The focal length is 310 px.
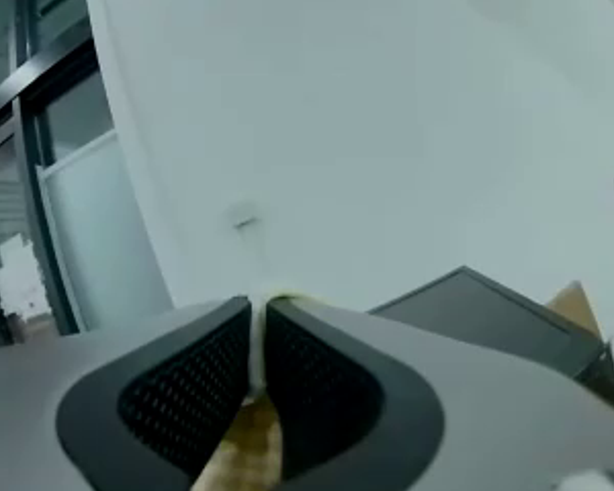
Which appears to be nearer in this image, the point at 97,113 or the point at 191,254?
the point at 191,254

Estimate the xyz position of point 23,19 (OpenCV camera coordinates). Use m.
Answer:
(-2.189, -1.580, 1.331)

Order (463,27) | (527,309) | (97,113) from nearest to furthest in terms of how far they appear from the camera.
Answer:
(527,309) → (463,27) → (97,113)

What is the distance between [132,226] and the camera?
1457mm

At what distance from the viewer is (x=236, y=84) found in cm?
100.1

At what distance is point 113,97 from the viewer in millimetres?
1038

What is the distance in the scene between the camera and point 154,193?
1.080 m

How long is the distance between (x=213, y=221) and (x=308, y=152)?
42.0cm

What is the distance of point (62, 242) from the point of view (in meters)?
1.525

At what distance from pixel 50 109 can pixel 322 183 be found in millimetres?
1925

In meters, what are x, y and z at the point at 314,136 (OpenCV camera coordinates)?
(0.030, -0.369, 1.012)

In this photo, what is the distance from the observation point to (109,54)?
3.313 feet

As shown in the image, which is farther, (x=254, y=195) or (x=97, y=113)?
(x=97, y=113)

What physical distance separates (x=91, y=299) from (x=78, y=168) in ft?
2.492

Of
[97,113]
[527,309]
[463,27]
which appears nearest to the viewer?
[527,309]

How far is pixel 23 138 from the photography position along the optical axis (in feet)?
4.523

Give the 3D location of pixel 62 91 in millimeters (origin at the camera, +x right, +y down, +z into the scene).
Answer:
(-1603, -915, 1459)

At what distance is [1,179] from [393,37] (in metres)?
2.570

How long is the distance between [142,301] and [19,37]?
213.8cm

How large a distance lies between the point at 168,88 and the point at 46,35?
1641 mm

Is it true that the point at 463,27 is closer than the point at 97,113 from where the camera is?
Yes

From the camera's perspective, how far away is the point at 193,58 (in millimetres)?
993

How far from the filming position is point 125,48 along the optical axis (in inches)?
39.45
